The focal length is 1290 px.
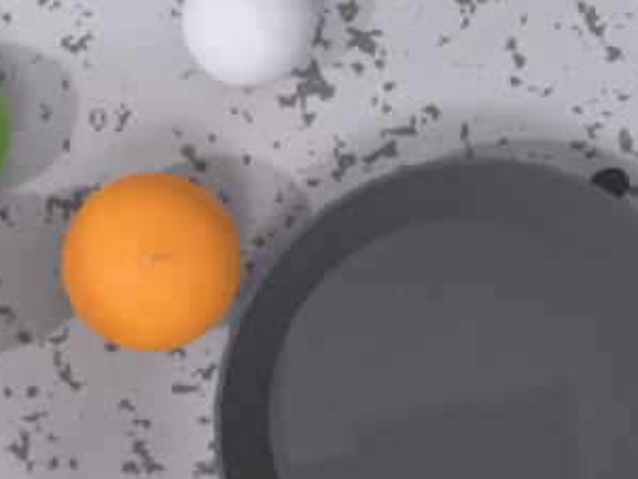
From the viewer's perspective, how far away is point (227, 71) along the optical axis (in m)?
0.578

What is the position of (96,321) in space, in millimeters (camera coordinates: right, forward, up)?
(-97, 558, -35)

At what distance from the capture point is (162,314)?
549 millimetres

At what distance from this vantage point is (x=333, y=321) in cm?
62.1

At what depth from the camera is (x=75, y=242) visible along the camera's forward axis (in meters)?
0.556

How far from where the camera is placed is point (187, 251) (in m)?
0.547

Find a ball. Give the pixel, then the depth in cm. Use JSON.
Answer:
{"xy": [249, 20], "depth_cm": 56.2}

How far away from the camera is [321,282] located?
620 millimetres

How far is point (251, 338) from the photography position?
588 millimetres

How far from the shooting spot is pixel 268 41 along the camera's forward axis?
56.7 cm
